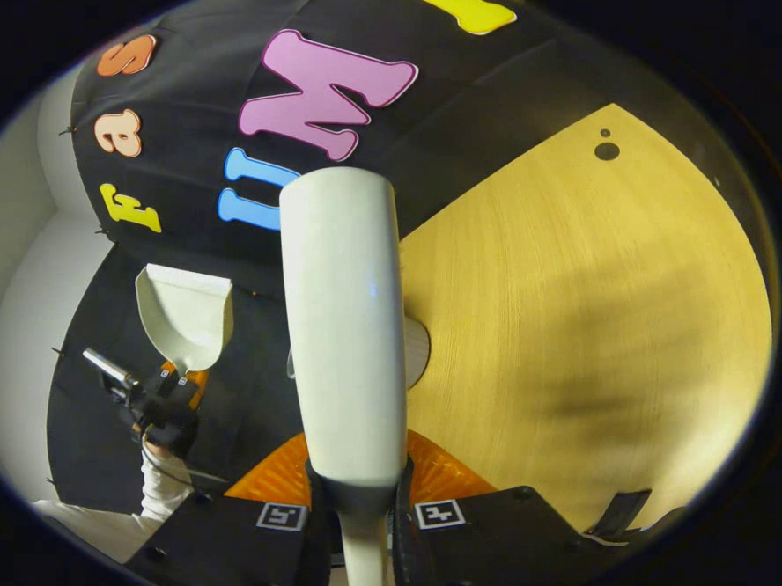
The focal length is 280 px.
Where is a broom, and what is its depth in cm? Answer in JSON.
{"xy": [343, 325], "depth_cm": 7.9}
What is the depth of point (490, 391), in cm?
40.0
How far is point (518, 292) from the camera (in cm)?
41.4
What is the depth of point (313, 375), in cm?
8.4
